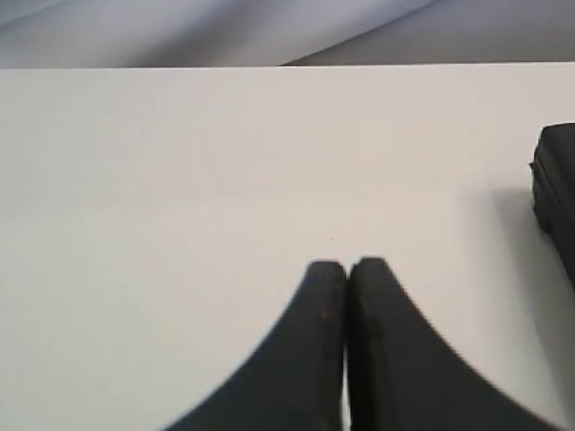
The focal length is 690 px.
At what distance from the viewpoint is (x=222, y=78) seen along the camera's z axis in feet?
2.186

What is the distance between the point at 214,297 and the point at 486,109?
30.5 cm

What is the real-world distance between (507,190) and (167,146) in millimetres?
267

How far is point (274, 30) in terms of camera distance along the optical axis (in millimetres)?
926

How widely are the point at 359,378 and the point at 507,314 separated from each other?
0.314 metres

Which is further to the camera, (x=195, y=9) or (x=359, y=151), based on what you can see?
(x=195, y=9)

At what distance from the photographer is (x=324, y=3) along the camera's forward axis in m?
0.902

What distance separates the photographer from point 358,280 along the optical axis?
0.108 m

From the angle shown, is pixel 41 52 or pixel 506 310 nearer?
pixel 506 310

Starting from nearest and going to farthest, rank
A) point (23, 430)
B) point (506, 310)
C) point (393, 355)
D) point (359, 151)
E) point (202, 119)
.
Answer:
point (393, 355)
point (23, 430)
point (506, 310)
point (359, 151)
point (202, 119)

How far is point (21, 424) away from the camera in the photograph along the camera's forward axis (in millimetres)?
357

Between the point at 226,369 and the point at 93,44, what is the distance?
2.268 feet

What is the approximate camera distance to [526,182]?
491mm

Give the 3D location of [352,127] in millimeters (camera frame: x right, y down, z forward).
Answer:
(54, -73, 573)

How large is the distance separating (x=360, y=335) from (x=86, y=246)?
1.296 feet

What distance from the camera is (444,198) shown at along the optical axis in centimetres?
48.3

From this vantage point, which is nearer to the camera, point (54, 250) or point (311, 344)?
point (311, 344)

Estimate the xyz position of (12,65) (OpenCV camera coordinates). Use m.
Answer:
(-0.373, -0.205, 0.969)

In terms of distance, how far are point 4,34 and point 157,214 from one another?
1.918ft

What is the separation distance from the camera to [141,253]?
0.457 metres

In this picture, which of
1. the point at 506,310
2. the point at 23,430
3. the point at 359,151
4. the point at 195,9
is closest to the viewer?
the point at 23,430

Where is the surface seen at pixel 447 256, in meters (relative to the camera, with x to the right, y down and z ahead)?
(0.100, 0.026, 0.433)

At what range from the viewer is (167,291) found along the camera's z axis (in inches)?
16.74
